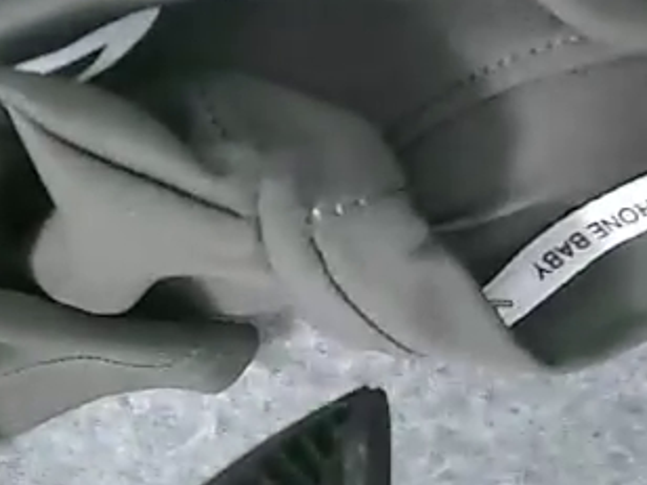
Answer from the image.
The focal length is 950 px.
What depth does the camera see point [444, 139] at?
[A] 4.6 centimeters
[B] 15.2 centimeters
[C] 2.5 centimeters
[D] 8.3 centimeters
[B] 15.2 centimeters
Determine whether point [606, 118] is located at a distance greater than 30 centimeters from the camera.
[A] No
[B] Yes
[A] No
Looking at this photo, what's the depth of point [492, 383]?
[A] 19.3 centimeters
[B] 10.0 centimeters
[A] 19.3 centimeters
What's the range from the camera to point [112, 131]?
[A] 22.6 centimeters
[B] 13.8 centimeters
[B] 13.8 centimeters
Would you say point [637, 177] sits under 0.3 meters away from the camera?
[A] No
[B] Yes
[B] Yes
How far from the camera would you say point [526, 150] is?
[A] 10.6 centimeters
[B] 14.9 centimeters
[B] 14.9 centimeters
